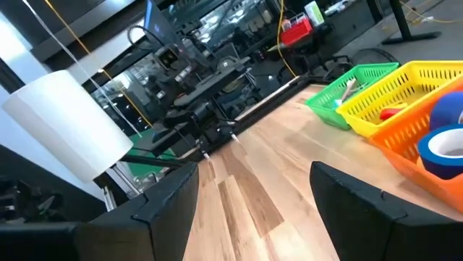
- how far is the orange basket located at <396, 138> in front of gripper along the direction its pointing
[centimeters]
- 17.6 centimeters
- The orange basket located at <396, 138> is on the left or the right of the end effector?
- Right
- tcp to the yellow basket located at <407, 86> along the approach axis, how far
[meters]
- 0.308 meters
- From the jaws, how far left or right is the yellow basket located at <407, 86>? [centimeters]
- Right 28.5 centimeters
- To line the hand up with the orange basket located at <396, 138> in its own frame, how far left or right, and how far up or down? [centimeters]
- Right 19.1 centimeters, then down 5.7 centimeters
